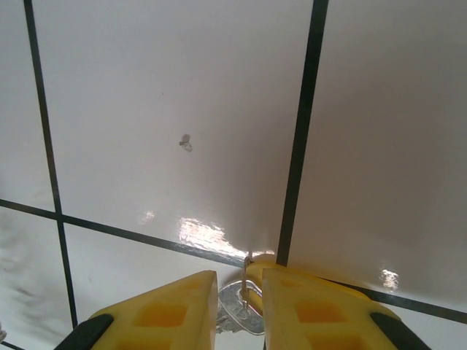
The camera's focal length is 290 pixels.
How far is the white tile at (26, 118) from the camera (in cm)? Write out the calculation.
Real size ≈ 7.6 cm
Opposite edges: (26, 27), (26, 204)
Size in the image = 204 − 27 = 177 px
Depth = focal length × real size / size in the image = 290 × 7.6 / 177 = 12.5 cm
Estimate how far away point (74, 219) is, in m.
0.126
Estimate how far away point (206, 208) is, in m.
0.104
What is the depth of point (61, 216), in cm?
12.8
